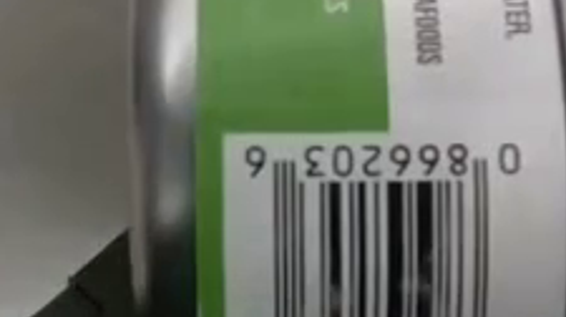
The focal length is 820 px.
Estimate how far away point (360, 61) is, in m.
0.058
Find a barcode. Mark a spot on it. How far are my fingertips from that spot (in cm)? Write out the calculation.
Where the fingertips would meet: pixel (309, 223), depth ~ 11.0 cm
Barcode: pixel (381, 257), depth ~ 5.6 cm
Forward = object depth - fingertip depth = 5.6 - 11.0 = -5.4 cm
Right of the fingertips ~ 0.0 cm
Down from the fingertips ~ -0.7 cm
Distance = sqrt(forward**2 + right**2 + down**2) = sqrt((-5.4)**2 + 0.0**2 + (-0.7)**2) = 5.4 cm
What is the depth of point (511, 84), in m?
0.058
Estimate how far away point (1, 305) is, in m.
0.117
